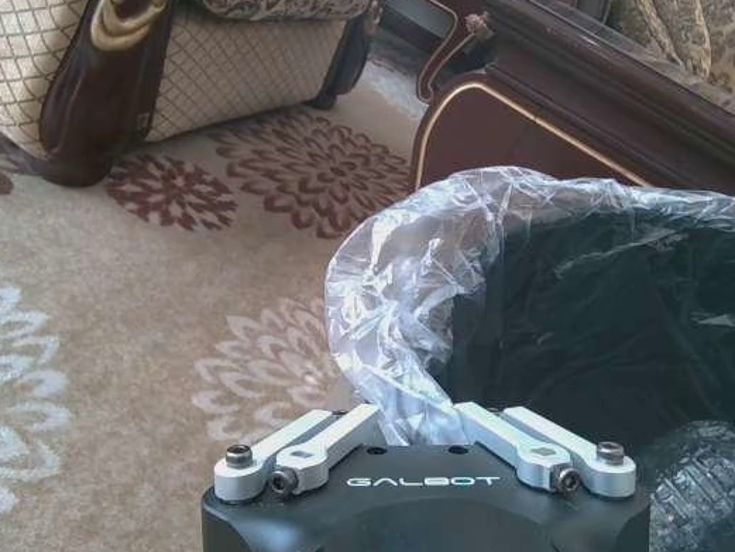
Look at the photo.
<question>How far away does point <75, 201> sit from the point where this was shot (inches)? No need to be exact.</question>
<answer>32 in</answer>
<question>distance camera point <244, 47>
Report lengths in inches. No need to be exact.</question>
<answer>40 in</answer>
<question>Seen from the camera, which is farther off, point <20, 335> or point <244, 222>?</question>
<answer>Point <244, 222></answer>
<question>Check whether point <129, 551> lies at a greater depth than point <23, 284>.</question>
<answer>No</answer>
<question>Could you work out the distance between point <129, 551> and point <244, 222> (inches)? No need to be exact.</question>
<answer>23 in</answer>
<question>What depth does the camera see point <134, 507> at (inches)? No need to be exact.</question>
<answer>21 in</answer>
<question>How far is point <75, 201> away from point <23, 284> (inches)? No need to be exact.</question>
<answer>8 in</answer>
